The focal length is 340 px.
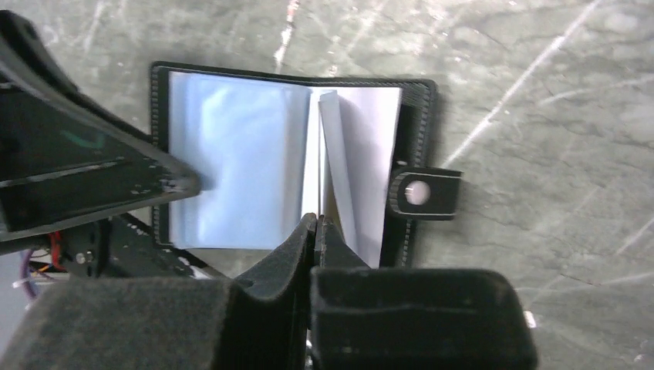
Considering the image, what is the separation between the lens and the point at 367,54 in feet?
0.578

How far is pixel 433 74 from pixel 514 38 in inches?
1.45

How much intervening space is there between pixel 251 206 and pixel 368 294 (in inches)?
6.53

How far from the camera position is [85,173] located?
0.520 ft

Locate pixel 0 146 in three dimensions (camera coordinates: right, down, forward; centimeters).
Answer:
(-14.3, -1.6, 14.3)

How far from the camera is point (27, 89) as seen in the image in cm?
14.0

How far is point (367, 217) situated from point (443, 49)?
90mm

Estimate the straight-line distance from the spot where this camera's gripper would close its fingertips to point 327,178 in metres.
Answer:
0.034

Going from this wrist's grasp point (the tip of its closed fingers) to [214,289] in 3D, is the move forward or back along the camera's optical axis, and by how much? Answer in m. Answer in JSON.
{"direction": "back", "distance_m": 0.116}

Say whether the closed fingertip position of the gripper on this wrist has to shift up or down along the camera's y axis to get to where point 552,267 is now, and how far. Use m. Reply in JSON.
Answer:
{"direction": "down", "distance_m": 0.020}

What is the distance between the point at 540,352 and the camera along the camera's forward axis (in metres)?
0.158

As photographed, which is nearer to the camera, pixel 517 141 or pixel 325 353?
pixel 325 353

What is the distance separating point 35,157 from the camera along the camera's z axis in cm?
15.0

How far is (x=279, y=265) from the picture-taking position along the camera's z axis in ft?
0.298

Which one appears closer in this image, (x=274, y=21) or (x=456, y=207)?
(x=456, y=207)

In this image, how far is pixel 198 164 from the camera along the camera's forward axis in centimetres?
18.3

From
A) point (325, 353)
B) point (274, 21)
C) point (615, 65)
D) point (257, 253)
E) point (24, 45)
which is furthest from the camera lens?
point (257, 253)

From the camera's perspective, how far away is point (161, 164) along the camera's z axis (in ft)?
0.562

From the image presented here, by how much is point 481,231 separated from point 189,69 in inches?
6.87

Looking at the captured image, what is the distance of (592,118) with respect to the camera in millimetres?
138

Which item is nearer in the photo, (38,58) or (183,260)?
(38,58)

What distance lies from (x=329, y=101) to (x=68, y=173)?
0.129 m

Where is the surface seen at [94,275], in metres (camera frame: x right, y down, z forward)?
(-0.217, 0.084, 0.301)

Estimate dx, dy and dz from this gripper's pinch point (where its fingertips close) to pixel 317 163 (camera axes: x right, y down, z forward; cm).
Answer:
(-0.3, -3.0, 4.2)

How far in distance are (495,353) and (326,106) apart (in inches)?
6.10

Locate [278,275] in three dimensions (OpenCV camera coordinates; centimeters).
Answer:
(-1.4, 2.3, 8.4)

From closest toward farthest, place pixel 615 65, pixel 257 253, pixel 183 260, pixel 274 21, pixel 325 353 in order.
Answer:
pixel 325 353 → pixel 615 65 → pixel 274 21 → pixel 257 253 → pixel 183 260
